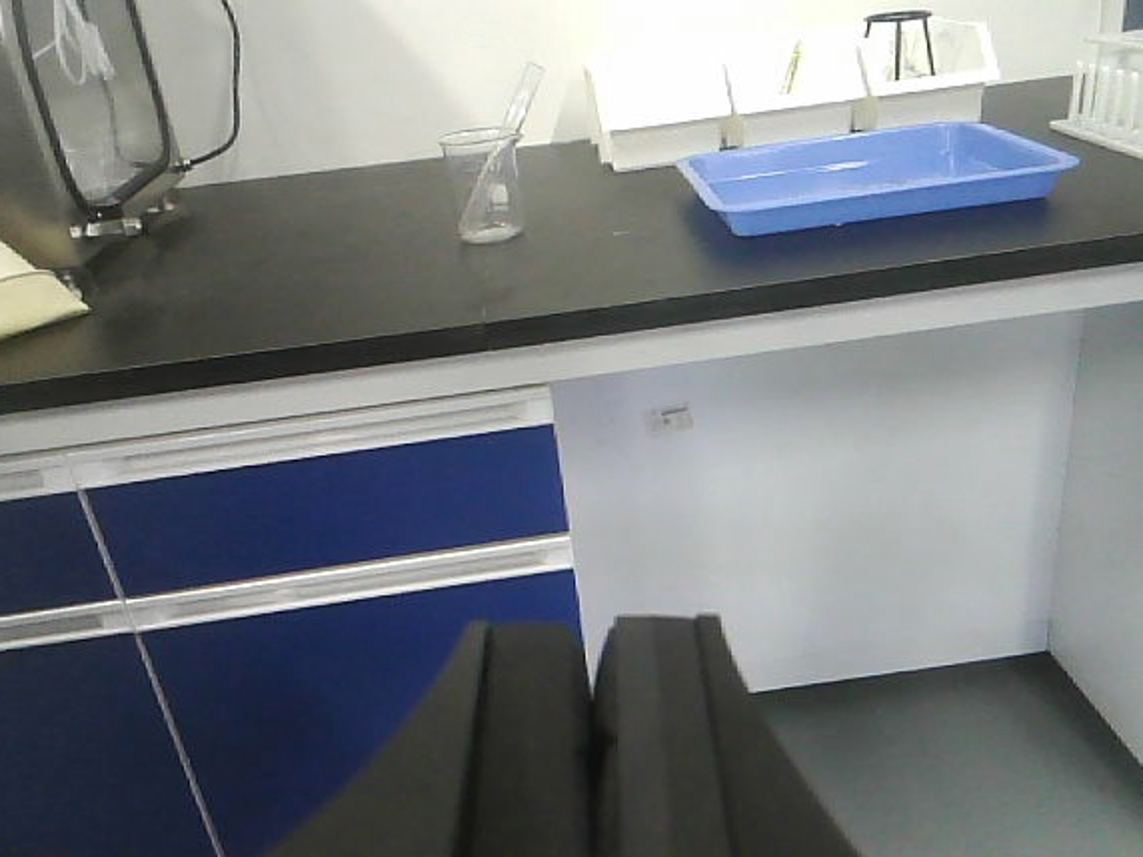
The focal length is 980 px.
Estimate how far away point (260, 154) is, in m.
1.370
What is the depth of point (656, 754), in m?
0.086
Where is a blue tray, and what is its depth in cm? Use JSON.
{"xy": [788, 180], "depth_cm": 105.1}
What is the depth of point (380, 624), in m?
0.875
